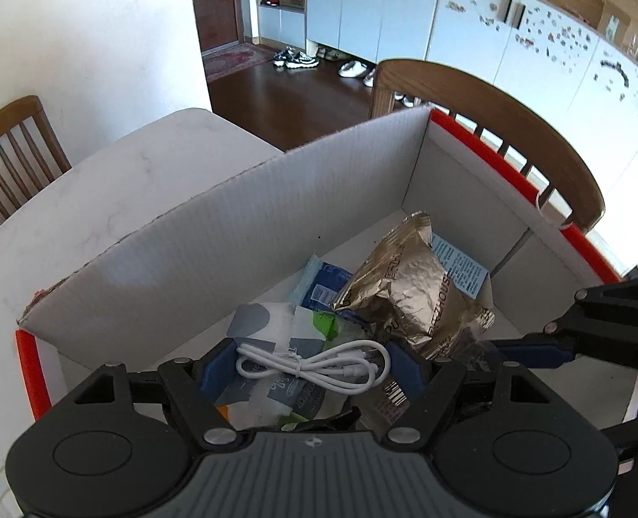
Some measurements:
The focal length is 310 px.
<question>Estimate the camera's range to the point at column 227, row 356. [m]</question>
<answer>approximately 0.126 m</answer>
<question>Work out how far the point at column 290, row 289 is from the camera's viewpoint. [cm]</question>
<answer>approximately 23.0 cm</answer>
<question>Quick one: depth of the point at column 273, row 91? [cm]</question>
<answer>approximately 184.3 cm</answer>
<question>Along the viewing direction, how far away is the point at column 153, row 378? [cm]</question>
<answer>approximately 8.4 cm</answer>
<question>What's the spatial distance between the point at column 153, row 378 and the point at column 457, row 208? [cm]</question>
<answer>approximately 21.8 cm</answer>
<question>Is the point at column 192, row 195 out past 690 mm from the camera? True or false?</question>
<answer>false</answer>
